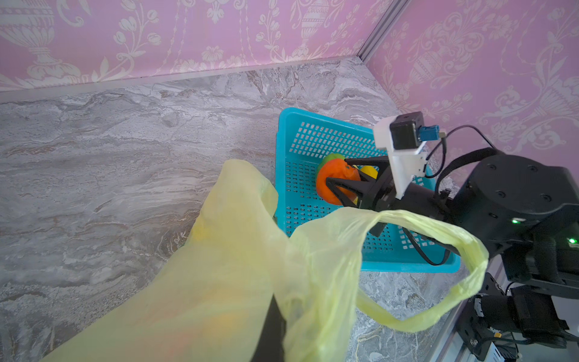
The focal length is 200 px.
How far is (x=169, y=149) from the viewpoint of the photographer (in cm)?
37.7

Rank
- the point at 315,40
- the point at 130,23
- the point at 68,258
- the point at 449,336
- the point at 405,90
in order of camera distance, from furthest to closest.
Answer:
the point at 405,90 → the point at 315,40 → the point at 449,336 → the point at 130,23 → the point at 68,258

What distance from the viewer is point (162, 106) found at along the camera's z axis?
408 millimetres

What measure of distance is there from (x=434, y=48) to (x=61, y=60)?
0.92 m

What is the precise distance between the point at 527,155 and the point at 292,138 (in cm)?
66.1

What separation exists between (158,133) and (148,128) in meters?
0.02

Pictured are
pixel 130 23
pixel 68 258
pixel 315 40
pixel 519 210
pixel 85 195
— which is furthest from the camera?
pixel 315 40

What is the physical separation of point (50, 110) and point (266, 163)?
36.8cm

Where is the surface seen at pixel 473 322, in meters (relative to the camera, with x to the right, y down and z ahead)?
(0.408, 0.297, 0.444)

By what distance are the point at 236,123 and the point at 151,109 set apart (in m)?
0.16

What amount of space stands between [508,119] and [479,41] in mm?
217

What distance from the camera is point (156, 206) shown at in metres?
0.33

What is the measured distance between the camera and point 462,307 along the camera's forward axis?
46.4cm

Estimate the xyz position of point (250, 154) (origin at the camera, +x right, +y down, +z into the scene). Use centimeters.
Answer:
(-7.8, -4.5, 43.3)

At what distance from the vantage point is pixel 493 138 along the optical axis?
1.965 feet

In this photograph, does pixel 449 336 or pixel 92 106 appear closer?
pixel 92 106

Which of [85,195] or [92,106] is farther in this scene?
[92,106]

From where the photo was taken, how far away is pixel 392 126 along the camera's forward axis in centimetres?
22.6

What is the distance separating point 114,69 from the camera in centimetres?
39.7

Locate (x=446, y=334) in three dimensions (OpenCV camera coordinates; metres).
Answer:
(0.329, 0.304, 0.419)

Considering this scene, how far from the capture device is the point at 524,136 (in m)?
0.55

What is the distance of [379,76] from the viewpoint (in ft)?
2.62

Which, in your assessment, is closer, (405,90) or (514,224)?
(514,224)
